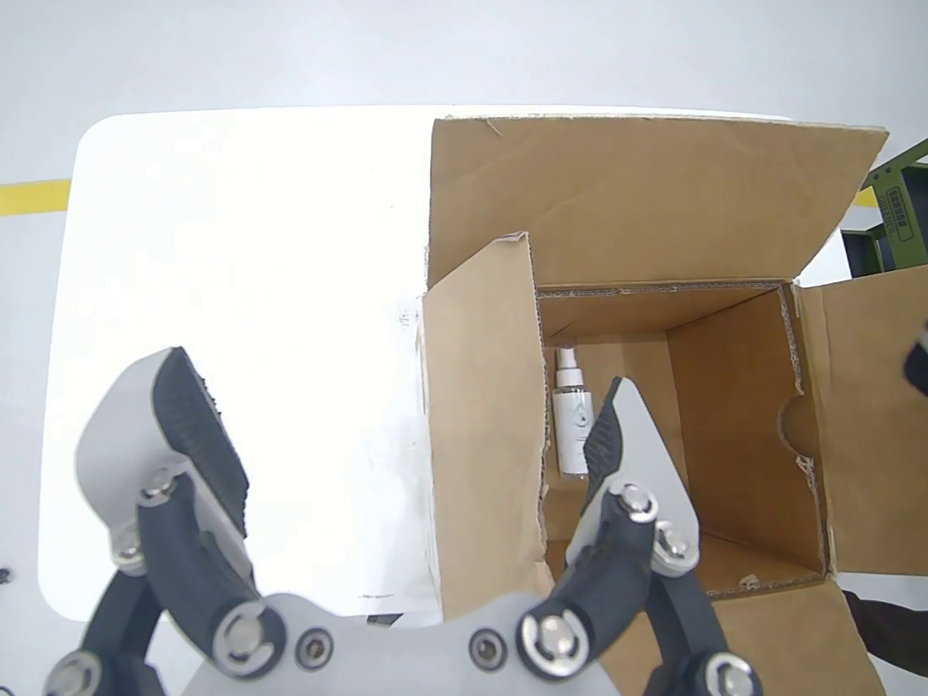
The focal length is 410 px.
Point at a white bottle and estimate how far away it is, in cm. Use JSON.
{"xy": [575, 415], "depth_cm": 41.5}
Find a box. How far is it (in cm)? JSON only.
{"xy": [654, 243], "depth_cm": 28.6}
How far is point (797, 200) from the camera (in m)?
0.264
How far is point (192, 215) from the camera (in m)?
0.485
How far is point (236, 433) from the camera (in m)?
0.447
